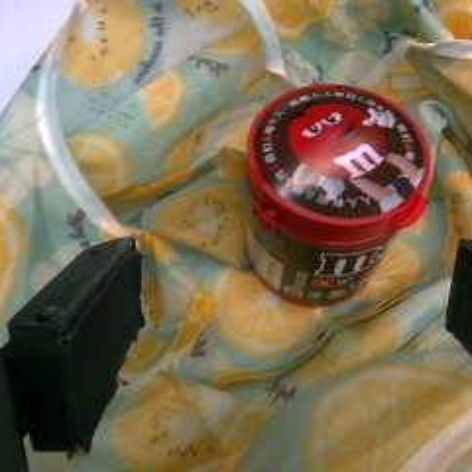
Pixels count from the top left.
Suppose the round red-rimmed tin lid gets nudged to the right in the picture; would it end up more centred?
No.
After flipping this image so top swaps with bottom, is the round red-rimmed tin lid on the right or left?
Right.
